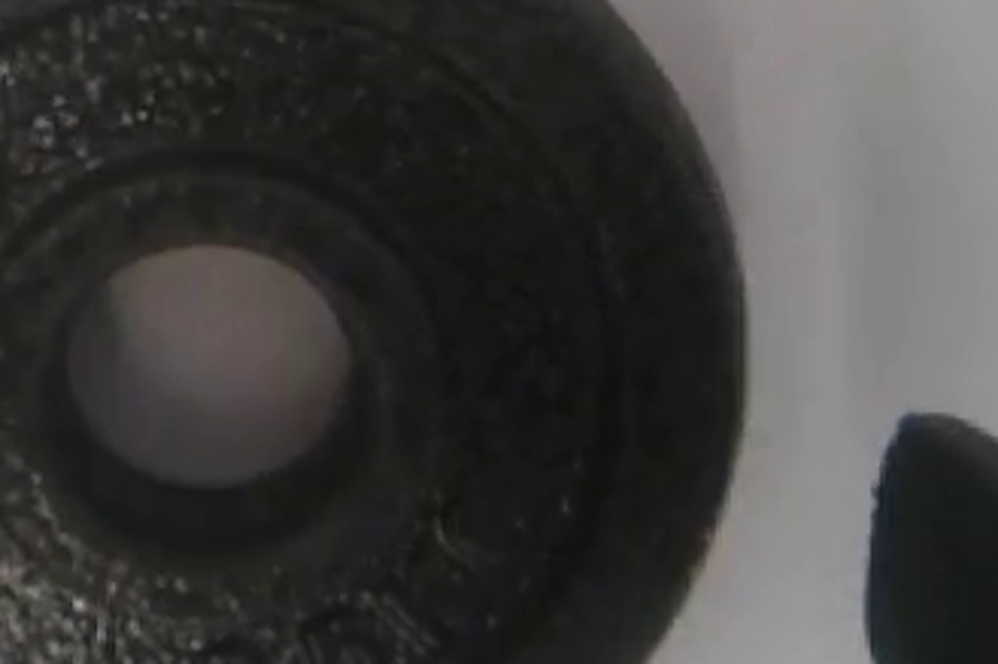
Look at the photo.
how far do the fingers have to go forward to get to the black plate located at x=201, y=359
3.0 cm
